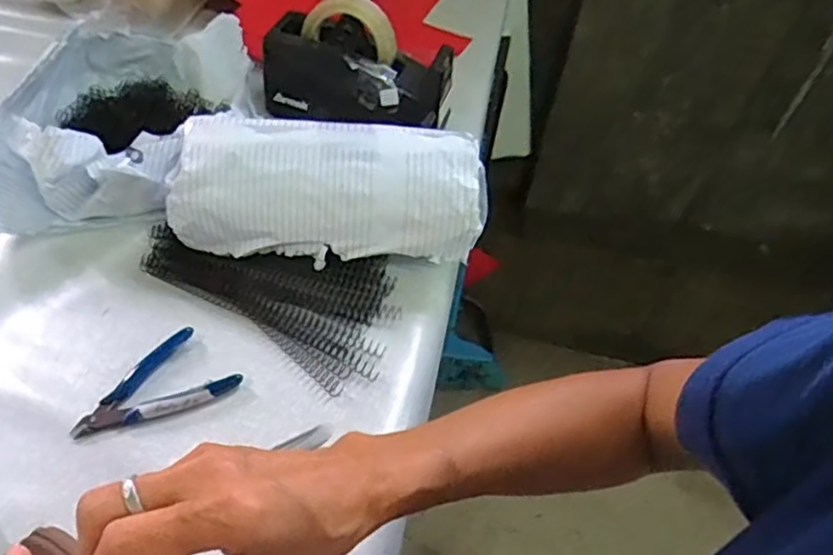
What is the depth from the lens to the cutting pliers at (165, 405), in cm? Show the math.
Edge pixels: (70, 432), (193, 331)
Real size parallel to the image plane ≈ 12.2 cm
Apparent size = sqrt((193 - 70)^2 + (432 - 331)^2) = 159 px
Focal length ≈ 650 px
Distance = focal length * real size / apparent size = 650 * 12.2 / 159 = 49.9 cm
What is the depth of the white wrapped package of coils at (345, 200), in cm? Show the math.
Edge pixels: (169, 182), (486, 206)
Real size parallel to the image plane ≈ 27.8 cm
Apparent size = sqrt((486 - 169)^2 + (206 - 182)^2) = 318 px
Distance = focal length * real size / apparent size = 650 * 27.8 / 318 = 56.8 cm
